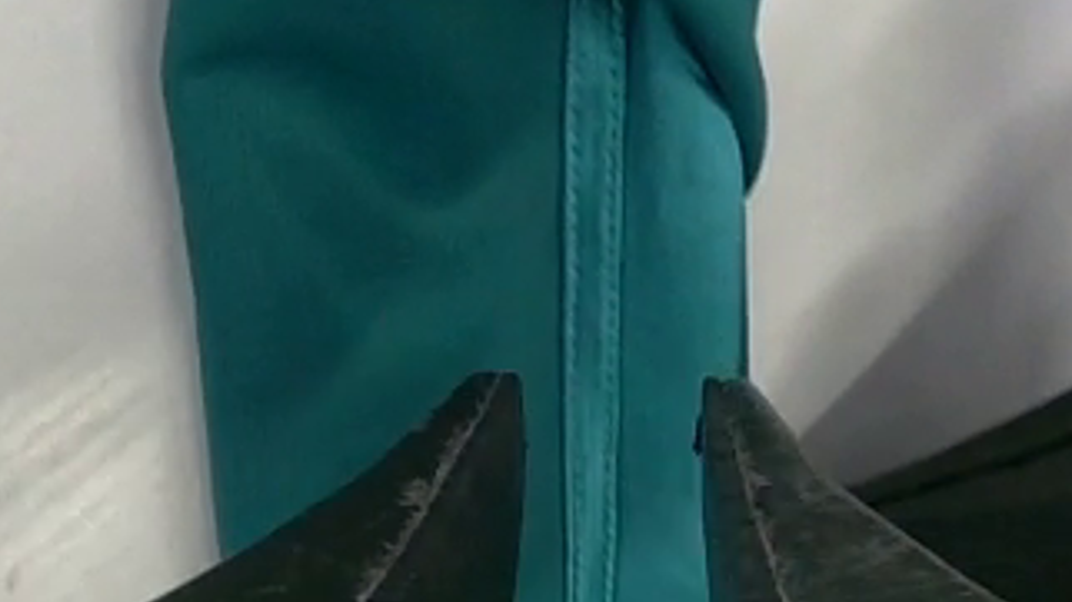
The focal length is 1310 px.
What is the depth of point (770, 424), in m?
0.123
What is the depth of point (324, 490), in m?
0.180
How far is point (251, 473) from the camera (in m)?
0.178
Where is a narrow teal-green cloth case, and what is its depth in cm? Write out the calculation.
Pixel: (464, 84)
Opposite edges: (197, 318), (743, 319)
Apparent size = sqrt((743 - 197)^2 + (319 - 318)^2) = 546 px
Physical size ≈ 7.8 cm
Depth = focal length * physical size / apparent size = 1310 * 7.8 / 546 = 18.7 cm
